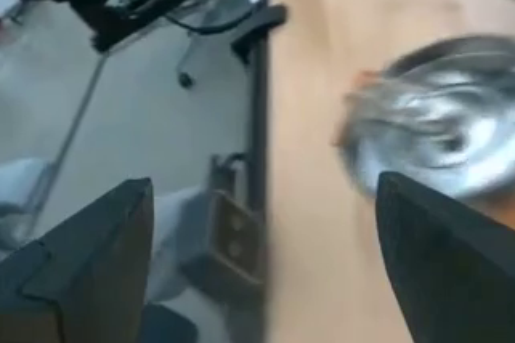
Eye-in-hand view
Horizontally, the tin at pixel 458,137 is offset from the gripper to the right.
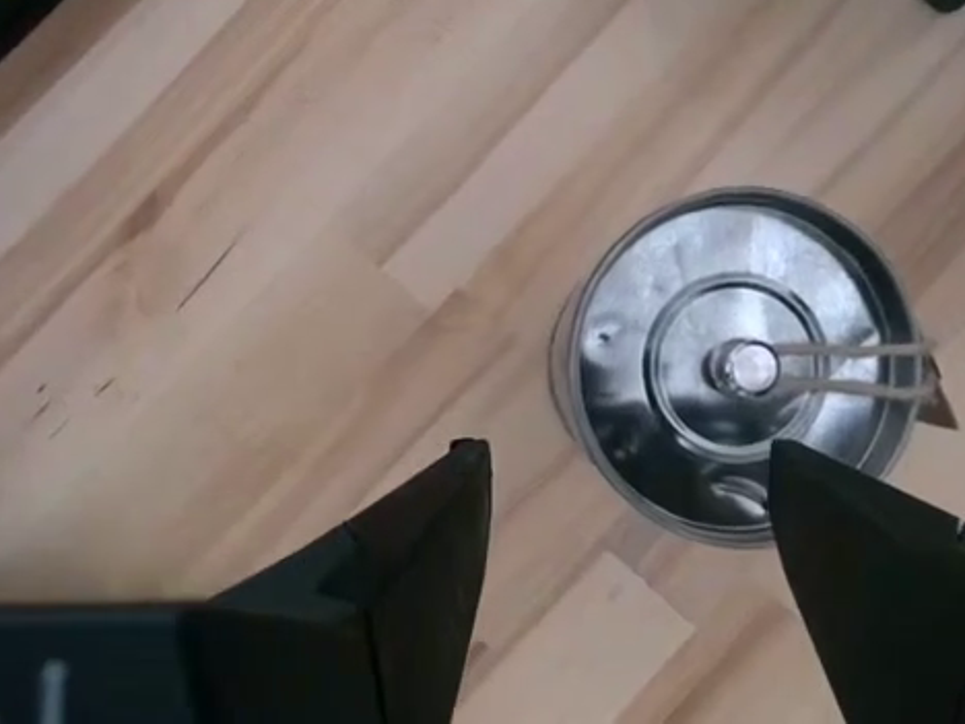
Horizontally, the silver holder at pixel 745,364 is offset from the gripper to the right.
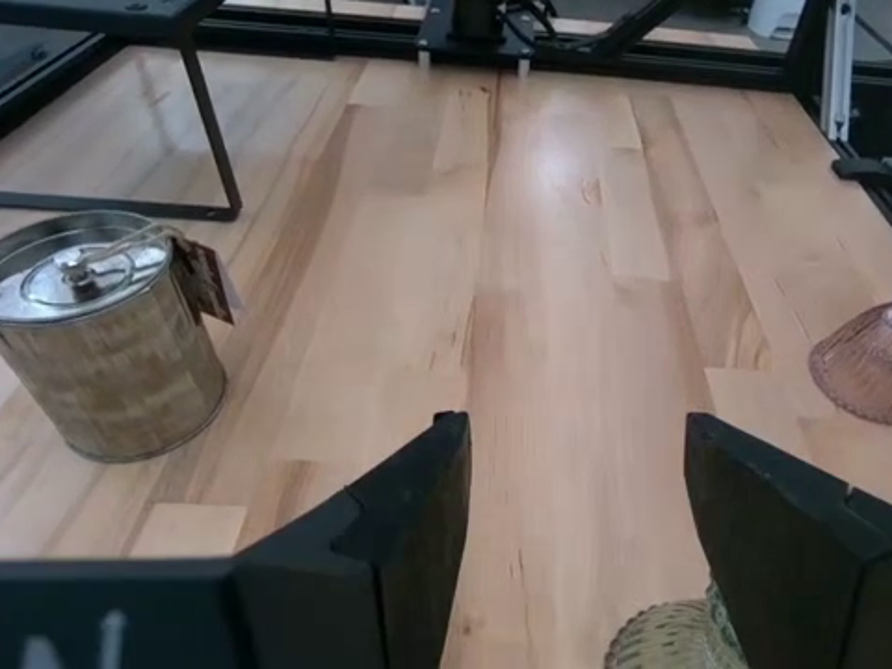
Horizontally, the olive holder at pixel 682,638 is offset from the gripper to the right.
